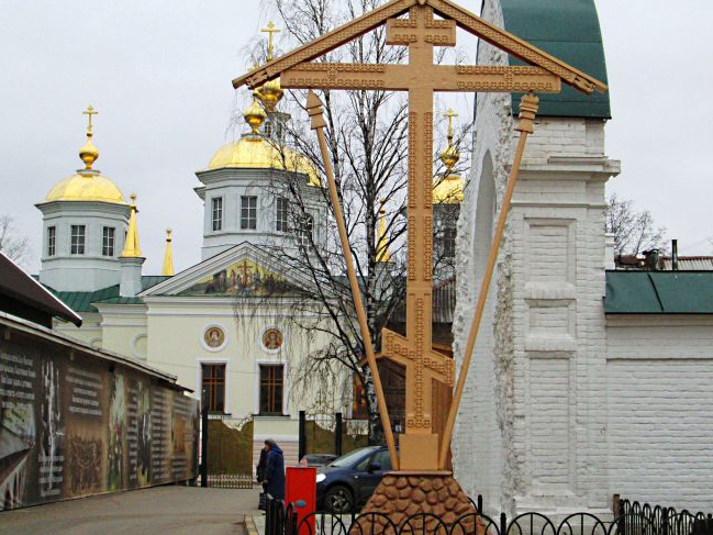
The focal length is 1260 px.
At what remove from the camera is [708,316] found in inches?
569

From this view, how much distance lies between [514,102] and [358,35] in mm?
2660

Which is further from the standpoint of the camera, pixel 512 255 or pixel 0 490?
pixel 0 490

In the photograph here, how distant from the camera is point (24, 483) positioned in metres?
20.2

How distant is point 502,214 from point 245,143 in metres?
49.0

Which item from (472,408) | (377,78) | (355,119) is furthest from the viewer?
(355,119)

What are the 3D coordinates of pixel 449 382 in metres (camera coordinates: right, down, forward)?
(0.92, 1.14, 12.37)

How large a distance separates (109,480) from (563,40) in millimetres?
15507

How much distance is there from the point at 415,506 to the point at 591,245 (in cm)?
418

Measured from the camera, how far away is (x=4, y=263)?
82.2 ft

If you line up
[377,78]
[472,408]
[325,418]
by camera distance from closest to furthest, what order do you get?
[377,78], [472,408], [325,418]

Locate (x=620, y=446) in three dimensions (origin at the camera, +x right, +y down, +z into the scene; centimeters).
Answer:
(303, 206, 1438)

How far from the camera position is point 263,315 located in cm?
2935

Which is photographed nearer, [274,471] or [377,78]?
[377,78]

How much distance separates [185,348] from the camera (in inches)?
2172

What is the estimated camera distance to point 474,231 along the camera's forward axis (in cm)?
1841

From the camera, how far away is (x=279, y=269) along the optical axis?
29.5 meters

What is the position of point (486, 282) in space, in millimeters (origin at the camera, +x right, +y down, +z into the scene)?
(1300, 154, 12580)

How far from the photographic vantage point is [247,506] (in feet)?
80.4

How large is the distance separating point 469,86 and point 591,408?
159 inches

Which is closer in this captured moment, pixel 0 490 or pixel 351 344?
pixel 0 490

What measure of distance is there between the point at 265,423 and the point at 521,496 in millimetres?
39492

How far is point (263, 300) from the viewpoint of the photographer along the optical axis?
28.9 m
